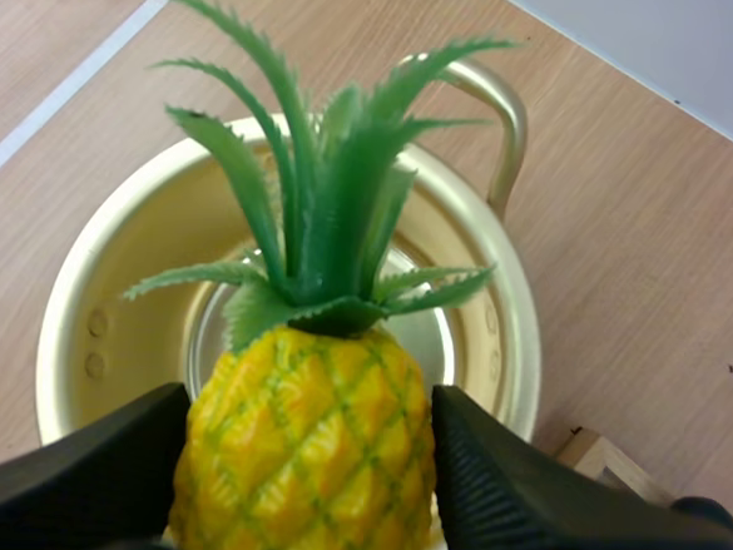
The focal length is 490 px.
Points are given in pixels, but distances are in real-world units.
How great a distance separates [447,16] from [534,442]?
21.6cm

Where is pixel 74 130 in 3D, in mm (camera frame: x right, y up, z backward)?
(-163, 81, -269)

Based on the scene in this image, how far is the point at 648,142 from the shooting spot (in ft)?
0.74

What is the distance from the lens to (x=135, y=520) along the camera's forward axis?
0.09 metres

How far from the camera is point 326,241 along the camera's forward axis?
9.7 centimetres

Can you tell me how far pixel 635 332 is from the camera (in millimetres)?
209

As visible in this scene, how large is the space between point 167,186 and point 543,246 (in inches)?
6.37

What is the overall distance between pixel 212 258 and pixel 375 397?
5.48 inches

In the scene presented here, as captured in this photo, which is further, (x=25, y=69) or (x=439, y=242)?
(x=25, y=69)

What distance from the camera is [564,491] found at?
6.8cm

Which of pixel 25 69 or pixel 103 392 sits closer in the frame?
pixel 103 392

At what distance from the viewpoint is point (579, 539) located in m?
0.05

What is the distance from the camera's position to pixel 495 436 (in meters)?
0.09

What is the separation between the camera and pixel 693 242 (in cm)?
21.5

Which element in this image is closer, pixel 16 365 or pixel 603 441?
pixel 603 441

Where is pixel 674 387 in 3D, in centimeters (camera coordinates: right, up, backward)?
(13.0, -4.7, -20.3)

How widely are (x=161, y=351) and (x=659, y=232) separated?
0.750 ft
